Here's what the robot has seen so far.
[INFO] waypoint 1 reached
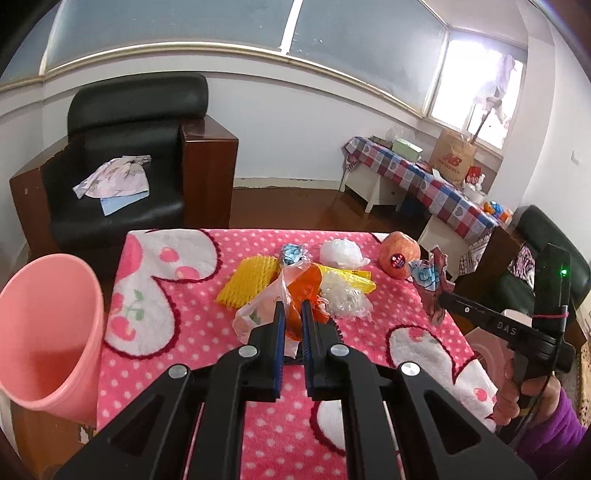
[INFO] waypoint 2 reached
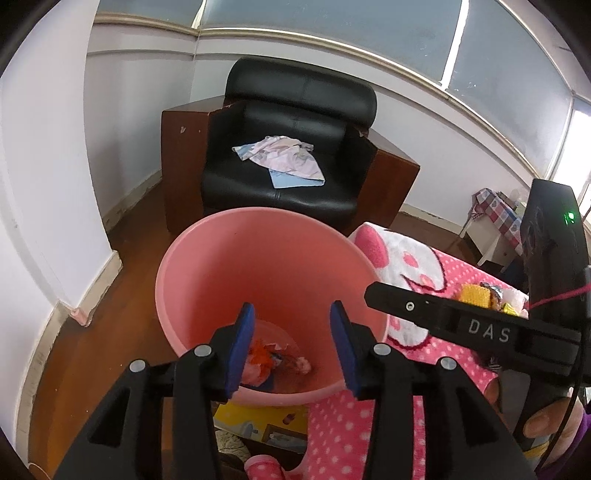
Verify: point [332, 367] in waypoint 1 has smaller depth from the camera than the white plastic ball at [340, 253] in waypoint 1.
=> yes
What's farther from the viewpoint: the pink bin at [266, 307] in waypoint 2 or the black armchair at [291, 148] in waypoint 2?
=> That's the black armchair.
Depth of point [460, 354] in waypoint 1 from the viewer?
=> Approximately 10.2 inches.
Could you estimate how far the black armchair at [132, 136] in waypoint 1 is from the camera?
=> 30.9 inches, roughly.
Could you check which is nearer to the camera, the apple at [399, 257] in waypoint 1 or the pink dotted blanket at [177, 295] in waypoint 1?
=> The pink dotted blanket is the nearer one.
